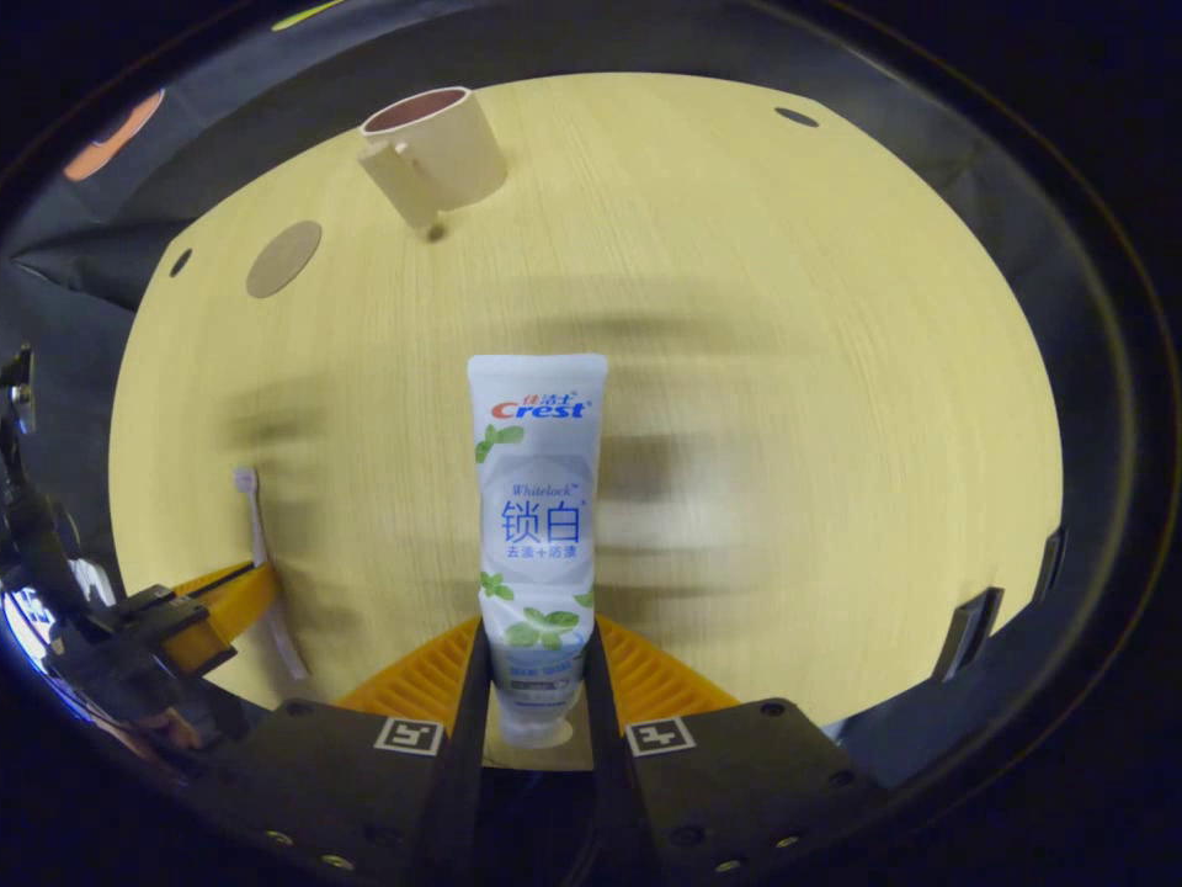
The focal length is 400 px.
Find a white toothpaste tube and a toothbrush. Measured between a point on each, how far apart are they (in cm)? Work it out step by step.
White toothpaste tube: pixel (536, 392), depth ~ 11.5 cm
Toothbrush: pixel (245, 476), depth ~ 24.7 cm
Offset across the image ~ 22.8 cm
Depth offset = 24.7 - 11.5 = 13.2 cm
Straight-line distance = sqrt(offset across the image**2 + depth offset**2) = sqrt(22.8**2 + 13.2**2) = 26.3 cm
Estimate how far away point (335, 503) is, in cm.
22.6
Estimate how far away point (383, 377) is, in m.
0.23
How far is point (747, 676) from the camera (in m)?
0.17
